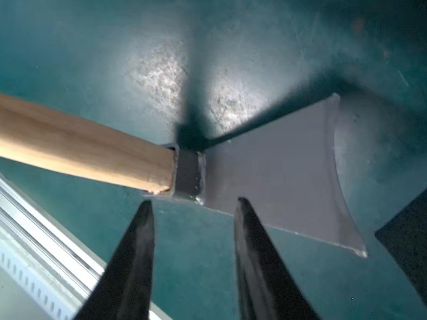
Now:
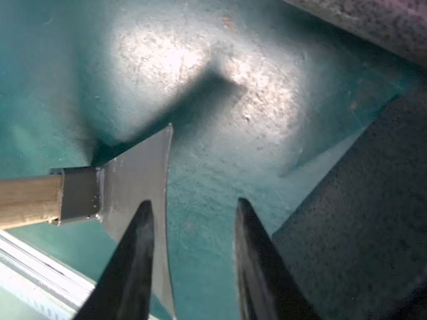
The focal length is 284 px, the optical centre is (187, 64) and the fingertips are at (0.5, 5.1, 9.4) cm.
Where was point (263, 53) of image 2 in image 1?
[387, 61]
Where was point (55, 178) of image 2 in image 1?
[168, 151]
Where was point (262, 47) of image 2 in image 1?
[388, 54]
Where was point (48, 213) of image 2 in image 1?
[164, 180]
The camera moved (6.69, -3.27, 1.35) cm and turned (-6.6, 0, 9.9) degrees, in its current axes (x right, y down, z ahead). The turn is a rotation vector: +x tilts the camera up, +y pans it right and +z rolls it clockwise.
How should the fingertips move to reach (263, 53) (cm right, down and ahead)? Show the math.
In image 1: (387, 61)
Lens distortion: small
Without the rotation = (387, 61) rotated by (6.6, 0, -9.9) degrees = (384, -7)
Disparity in x = 384 - 263 = 121 px
Pixels from centre = 384 - 187 = 197 px
Depth = (focal length * move right - pixels from centre * move ahead) / disparity = (284 * 6.69 - 197 * 1.35) / 121 = (1899.96 - 265.95) / 121 = 1634.01 / 121 = 13.5 cm
Right of the camera = (x - centre x) * depth / focal length = (263 - 187) * 13.5 / 284 = 3.6 cm
Down from the camera = (y - centre y) * depth / focal length = (53 - 64) * 13.5 / 284 = -0.5 cm
From the fingertips = (right, down, depth) - fingertips = (3.6, -0.5, 13.5) - (0.5, 5.1, 9.4) = (3.1, -5.6, 4.1) cm
If I closed now, would that point be between the fingertips? no
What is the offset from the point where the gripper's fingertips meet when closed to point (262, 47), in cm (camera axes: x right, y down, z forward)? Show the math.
In image 1: (388, 54)
Lens distortion: small
Without the rotation = (388, 54) rotated by (6.6, 0, -9.9) degrees = (384, -14)
Disparity in x = 384 - 262 = 122 px
Pixels from centre = 384 - 187 = 197 px
Depth = (focal length * move right - pixels from centre * move ahead) / disparity = (284 * 6.69 - 197 * 1.35) / 122 = (1899.96 - 265.95) / 122 = 1634.01 / 122 = 13.4 cm
Right of the camera = (x - centre x) * depth / focal length = (262 - 187) * 13.4 / 284 = 3.5 cm
Down from the camera = (y - centre y) * depth / focal length = (47 - 64) * 13.4 / 284 = -0.8 cm
From the fingertips = (right, down, depth) - fingertips = (3.5, -0.8, 13.4) - (0.5, 5.1, 9.4) = (3.0, -5.9, 4.0) cm
If I closed now, would that point be between the fingertips? no
